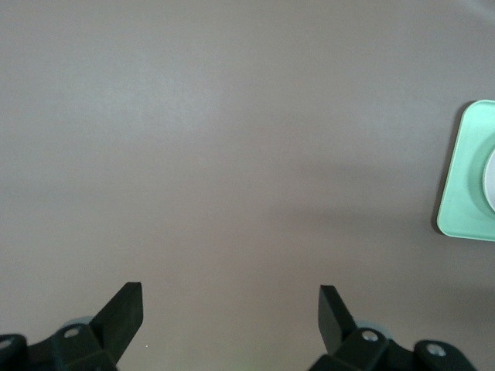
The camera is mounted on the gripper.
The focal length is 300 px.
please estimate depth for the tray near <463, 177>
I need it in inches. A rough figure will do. About 23 in.
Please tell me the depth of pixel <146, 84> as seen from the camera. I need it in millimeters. Looks like 557 mm.
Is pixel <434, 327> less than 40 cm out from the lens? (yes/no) No
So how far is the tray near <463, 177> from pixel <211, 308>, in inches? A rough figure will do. Approximately 22 in.
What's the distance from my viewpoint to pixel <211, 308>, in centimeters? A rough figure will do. Approximately 64 cm.
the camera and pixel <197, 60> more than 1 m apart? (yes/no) No
